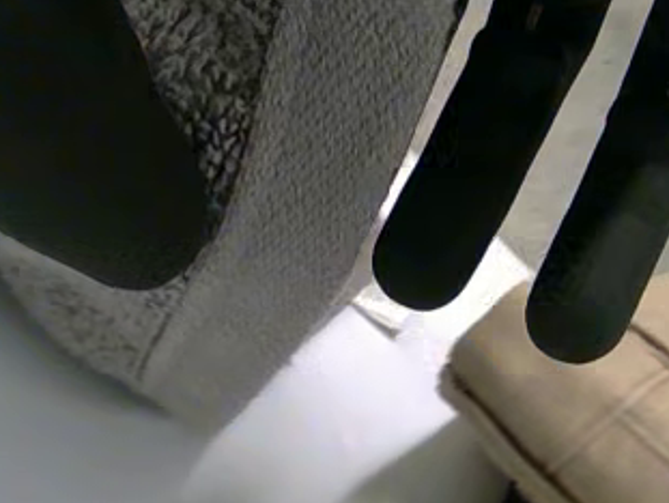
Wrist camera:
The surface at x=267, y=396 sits 0.265 metres from the camera.
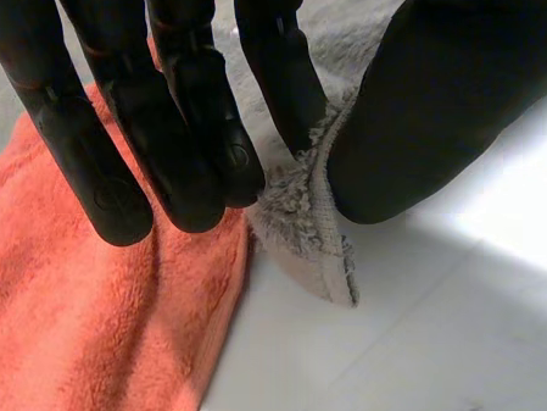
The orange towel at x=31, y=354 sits 0.182 metres from the camera.
